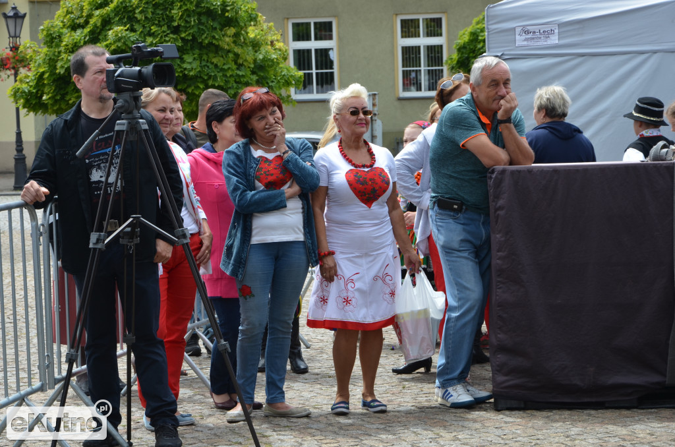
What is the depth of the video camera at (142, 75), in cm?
734.0
